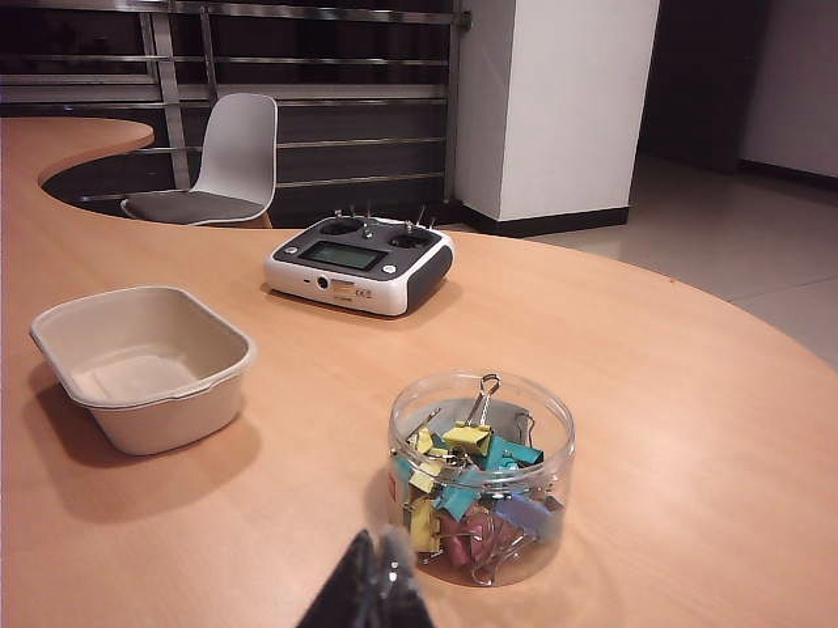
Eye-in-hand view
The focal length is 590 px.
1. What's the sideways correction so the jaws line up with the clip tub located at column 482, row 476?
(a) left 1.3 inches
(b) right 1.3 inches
b
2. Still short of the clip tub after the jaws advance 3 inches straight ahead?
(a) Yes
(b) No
a
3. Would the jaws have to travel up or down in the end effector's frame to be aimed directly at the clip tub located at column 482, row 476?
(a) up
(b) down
b
